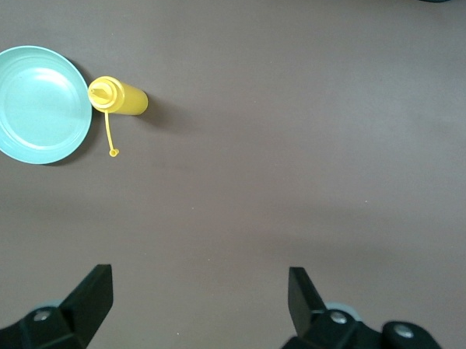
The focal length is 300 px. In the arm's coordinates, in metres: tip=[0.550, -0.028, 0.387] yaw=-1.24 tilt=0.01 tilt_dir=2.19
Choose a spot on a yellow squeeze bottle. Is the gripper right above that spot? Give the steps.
Yellow squeeze bottle: pixel (110, 95)
Where the gripper would land: (216, 172)
Error right in the picture ≈ -0.131 m
Error up in the picture ≈ 0.121 m
Picture right, in the arm's axes = (cos(yaw), sin(yaw)) = (cos(-1.24), sin(-1.24)) = (0.325, -0.946)
Picture up, in the arm's axes = (-sin(yaw), cos(yaw)) = (0.946, 0.325)
Move = error right × picture right + error up × picture up = -0.131 × (0.325, -0.946) + 0.121 × (0.946, 0.325) = (0.072, 0.163) m
Goal = tip + move = (0.550, -0.028) + (0.072, 0.163) = (0.622, 0.135) m
Length of the move = √(0.072² + 0.163²) = 0.178 m
Lined up (within 0.02 m)? 0.178 ≥ 0.02, so no
